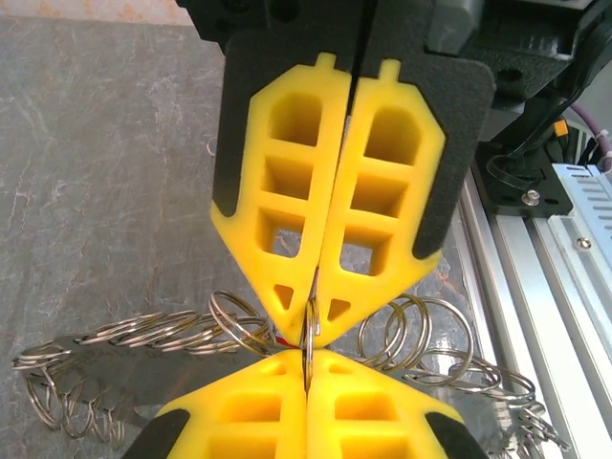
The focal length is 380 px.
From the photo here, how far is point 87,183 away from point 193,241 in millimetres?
122

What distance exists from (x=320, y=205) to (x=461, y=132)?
0.104ft

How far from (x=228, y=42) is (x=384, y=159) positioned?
0.044 metres

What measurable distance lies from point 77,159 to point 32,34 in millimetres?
317

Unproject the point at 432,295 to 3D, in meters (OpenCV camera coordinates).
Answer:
(0.091, 0.045, 0.259)

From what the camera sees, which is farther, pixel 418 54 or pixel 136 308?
pixel 136 308

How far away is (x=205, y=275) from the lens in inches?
10.47

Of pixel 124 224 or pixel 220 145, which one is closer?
pixel 220 145

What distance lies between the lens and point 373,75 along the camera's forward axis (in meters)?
0.074

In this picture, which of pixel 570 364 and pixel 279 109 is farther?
pixel 570 364

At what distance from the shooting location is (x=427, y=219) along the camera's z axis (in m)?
0.079

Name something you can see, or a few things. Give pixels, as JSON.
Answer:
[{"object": "keyring", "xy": [421, 337]}]

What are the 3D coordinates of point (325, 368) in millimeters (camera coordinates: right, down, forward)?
(5, 30, 81)

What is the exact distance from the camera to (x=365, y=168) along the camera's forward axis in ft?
0.257

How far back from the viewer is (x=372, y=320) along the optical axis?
246 millimetres

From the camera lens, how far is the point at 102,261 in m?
0.273

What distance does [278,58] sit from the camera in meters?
0.076

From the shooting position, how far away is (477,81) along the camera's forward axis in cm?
7.2
